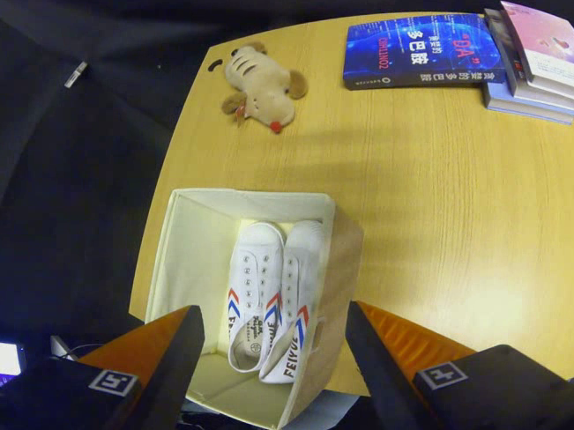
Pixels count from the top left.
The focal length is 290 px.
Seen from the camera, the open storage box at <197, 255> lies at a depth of 38.0 centimetres.
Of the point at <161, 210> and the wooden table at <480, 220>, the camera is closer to the wooden table at <480, 220>.
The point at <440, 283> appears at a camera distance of 33.7 centimetres.
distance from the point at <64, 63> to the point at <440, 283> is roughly 124.4 centimetres
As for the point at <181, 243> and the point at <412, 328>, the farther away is the point at <181, 243>.
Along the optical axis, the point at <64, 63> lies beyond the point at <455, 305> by 32.6 centimetres.
